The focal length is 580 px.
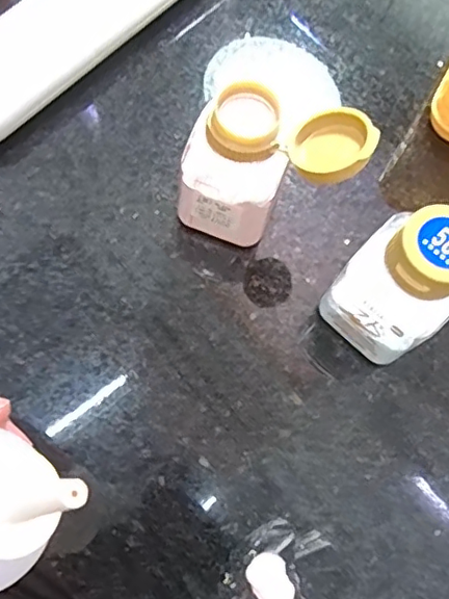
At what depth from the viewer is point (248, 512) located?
237mm

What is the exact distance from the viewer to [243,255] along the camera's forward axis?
27.6 cm

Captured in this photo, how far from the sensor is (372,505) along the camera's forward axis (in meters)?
0.243

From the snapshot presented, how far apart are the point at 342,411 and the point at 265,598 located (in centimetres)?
8.3

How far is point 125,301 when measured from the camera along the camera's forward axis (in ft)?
0.860

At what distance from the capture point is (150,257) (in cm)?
27.2

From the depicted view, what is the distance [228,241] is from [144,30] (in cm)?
12.3

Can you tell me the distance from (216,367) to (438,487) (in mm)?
105

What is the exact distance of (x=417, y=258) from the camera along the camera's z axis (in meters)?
0.203

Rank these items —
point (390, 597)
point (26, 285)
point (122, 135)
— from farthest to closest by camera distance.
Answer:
point (122, 135)
point (26, 285)
point (390, 597)

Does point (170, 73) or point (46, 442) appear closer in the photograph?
point (46, 442)

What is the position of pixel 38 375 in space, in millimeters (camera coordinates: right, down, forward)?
(-81, 33, 247)

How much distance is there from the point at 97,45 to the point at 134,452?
194mm

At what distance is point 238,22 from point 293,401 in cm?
20.2

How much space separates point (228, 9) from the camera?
323 millimetres

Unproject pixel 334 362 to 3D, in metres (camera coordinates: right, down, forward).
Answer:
(0.048, 0.028, 0.262)

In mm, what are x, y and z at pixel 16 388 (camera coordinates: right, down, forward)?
(-90, 39, 245)

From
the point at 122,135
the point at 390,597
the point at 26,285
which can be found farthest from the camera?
the point at 122,135

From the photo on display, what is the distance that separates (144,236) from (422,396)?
143 millimetres

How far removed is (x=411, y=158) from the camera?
0.986ft

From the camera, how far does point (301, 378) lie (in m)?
0.258

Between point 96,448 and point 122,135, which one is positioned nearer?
point 96,448

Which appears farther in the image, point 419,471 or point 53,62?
point 53,62
